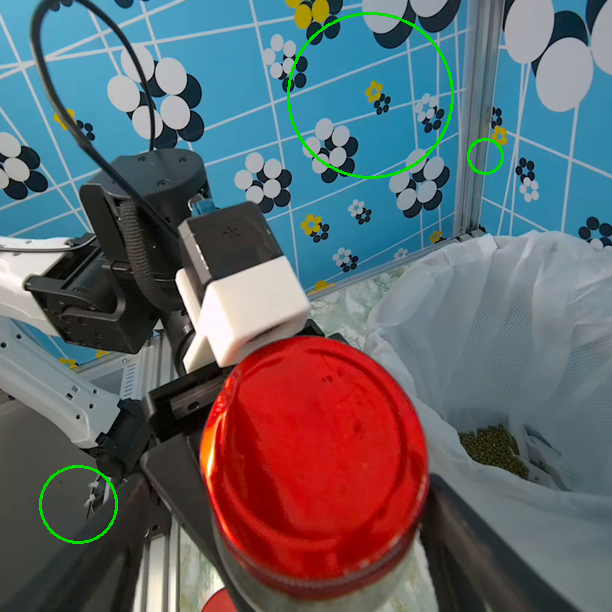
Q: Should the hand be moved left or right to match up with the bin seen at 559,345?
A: Right
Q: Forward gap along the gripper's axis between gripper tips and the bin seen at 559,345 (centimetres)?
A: ~23.0 centimeters
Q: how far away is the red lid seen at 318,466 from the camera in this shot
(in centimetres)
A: ~8.0 centimeters
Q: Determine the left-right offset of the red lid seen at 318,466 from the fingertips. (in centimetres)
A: 1.0 centimeters to the right
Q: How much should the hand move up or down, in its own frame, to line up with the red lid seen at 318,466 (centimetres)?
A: 2.0 centimeters up
